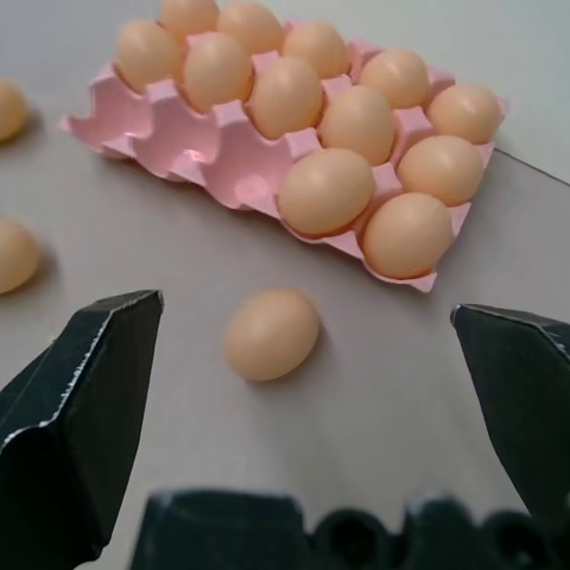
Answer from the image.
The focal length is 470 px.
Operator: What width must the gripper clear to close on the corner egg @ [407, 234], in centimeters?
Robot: 3.8 cm.
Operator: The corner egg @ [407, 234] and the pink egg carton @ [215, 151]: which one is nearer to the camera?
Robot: The corner egg.
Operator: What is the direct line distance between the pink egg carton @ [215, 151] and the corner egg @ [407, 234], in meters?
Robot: 0.117 m.
